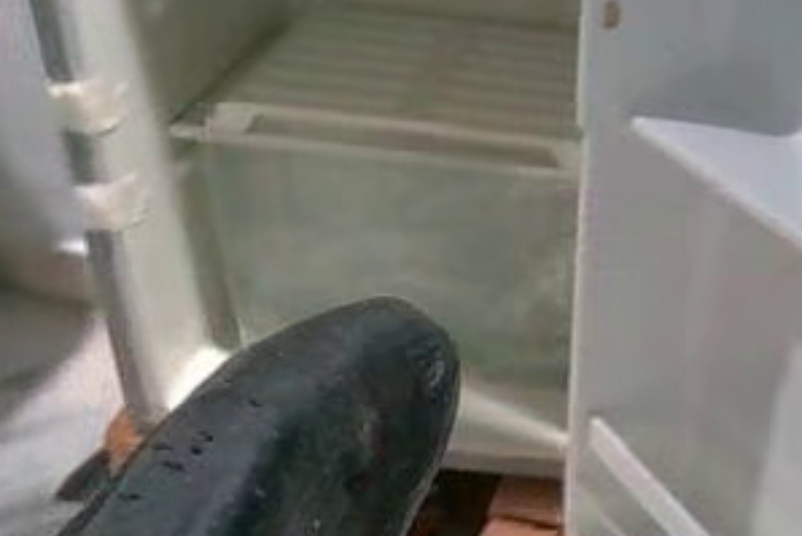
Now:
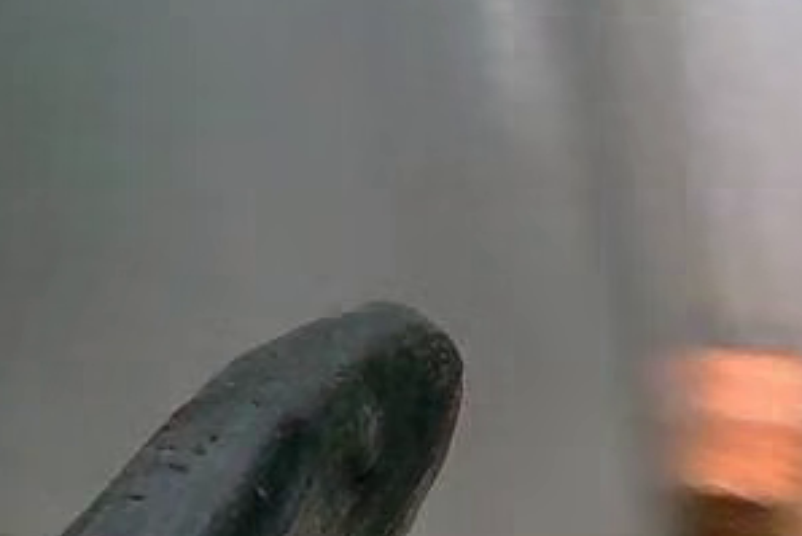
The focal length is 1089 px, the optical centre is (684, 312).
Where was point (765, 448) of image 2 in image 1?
hidden
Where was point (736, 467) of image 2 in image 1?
hidden
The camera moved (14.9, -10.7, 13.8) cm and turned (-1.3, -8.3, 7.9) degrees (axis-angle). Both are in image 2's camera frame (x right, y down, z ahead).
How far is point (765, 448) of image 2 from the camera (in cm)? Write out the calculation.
Same point in image 1: hidden, so can't triangulate
Depth ≈ 94.0 cm
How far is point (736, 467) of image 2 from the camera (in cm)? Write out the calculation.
Same point in image 1: hidden, so can't triangulate
Depth ≈ 92.3 cm
